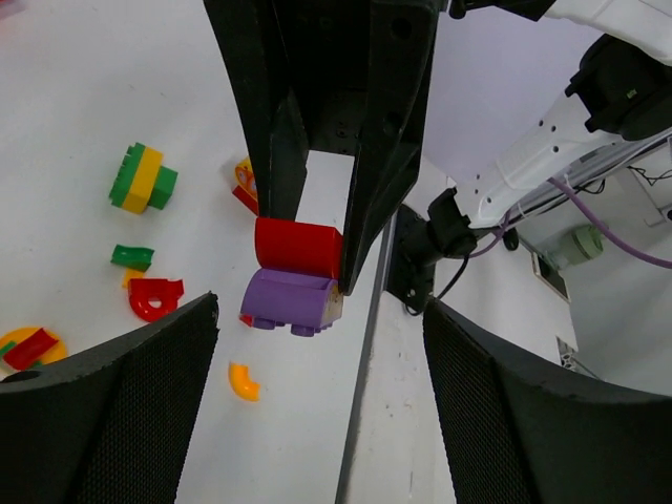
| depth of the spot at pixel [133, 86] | 48.9 centimetres |
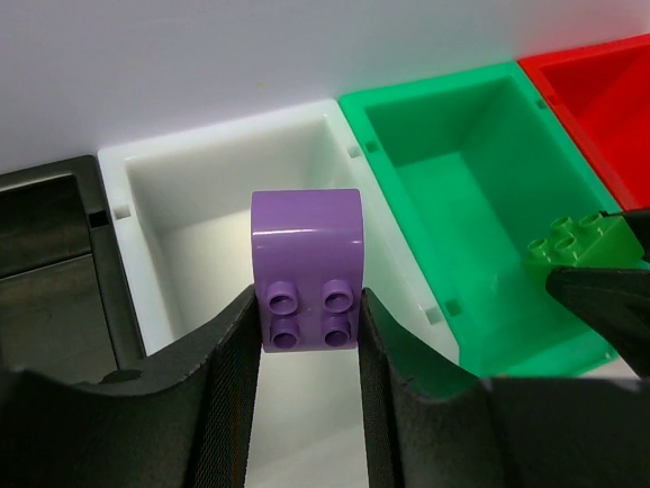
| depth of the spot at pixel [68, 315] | 24.3 centimetres |
